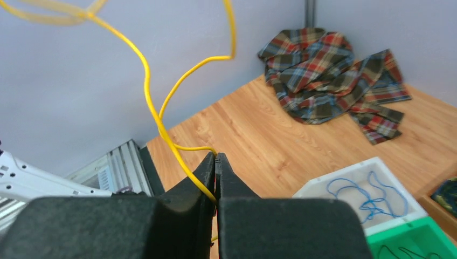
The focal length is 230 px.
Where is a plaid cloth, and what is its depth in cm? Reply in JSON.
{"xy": [326, 86], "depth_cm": 64.3}
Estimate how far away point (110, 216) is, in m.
0.03
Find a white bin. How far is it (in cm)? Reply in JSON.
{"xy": [354, 172], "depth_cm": 45.2}
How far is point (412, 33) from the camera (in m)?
0.55
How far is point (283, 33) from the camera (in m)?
0.78
